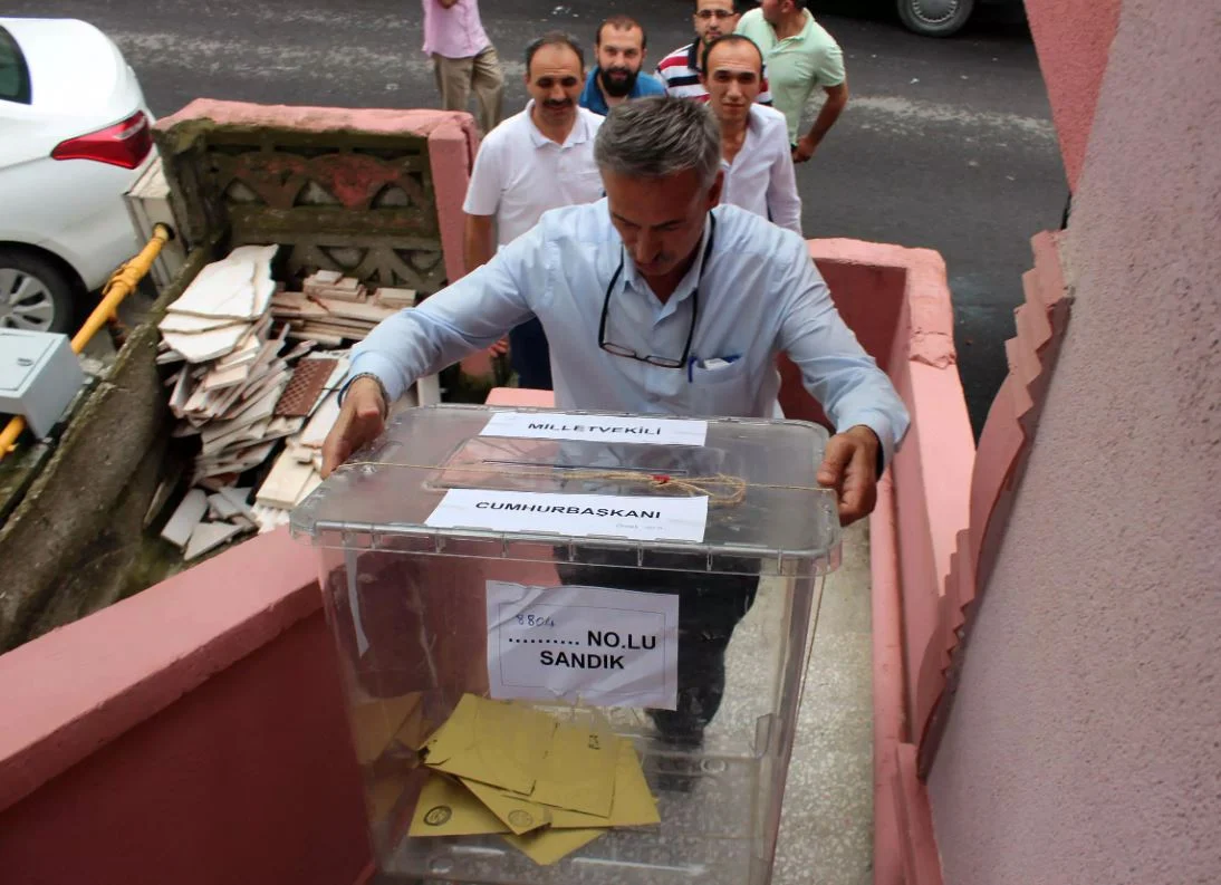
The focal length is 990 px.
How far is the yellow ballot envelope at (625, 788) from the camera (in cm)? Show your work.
Edges: (553, 816), (660, 816)
Real size ≈ 16.6 cm
Size in the image = 660 - 553 = 107 px
Distance from the camera = focal length × real size / size in the image = 990 × 16.6 / 107 = 153.6 cm
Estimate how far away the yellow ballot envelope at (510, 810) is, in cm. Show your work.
Edges: (460, 781), (551, 816)
Real size ≈ 14.8 cm
Size in the image = √((551 - 460)² + (816 - 781)²) = 97 px
Distance from the camera = focal length × real size / size in the image = 990 × 14.8 / 97 = 151.1 cm
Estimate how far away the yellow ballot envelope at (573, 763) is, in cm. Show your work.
Edges: (588, 727), (567, 810)
Real size ≈ 13.5 cm
Size in the image = √((588 - 567)² + (810 - 727)²) = 86 px
Distance from the camera = focal length × real size / size in the image = 990 × 13.5 / 86 = 155.4 cm
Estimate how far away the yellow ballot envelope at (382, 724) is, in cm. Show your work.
Edges: (369, 698), (369, 765)
Real size ≈ 10.9 cm
Size in the image = 765 - 698 = 67 px
Distance from the camera = focal length × real size / size in the image = 990 × 10.9 / 67 = 161.1 cm
